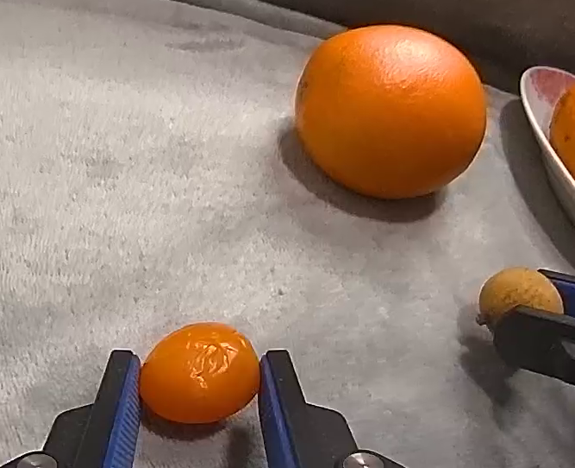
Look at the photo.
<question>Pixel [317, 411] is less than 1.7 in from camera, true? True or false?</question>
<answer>False.</answer>
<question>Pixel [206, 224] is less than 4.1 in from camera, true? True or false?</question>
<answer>False.</answer>
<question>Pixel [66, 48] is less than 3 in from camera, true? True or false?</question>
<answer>False.</answer>
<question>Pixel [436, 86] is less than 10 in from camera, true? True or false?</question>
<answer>True.</answer>
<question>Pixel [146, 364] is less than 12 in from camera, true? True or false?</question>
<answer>True.</answer>
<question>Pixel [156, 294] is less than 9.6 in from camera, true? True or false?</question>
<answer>True.</answer>
